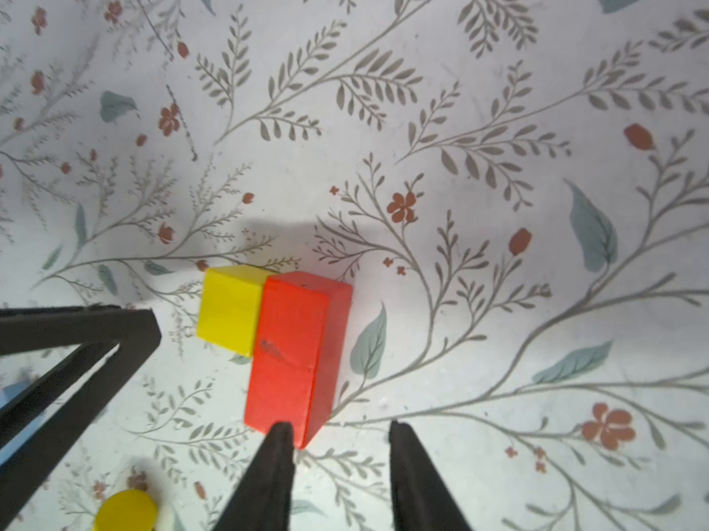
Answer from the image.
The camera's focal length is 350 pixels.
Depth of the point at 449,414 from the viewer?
14.9 centimeters

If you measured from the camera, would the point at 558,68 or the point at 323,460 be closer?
the point at 558,68

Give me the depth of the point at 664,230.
12.2 centimeters

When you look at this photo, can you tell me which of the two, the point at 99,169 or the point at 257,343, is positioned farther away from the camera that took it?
the point at 99,169

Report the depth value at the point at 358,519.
16.5 centimeters

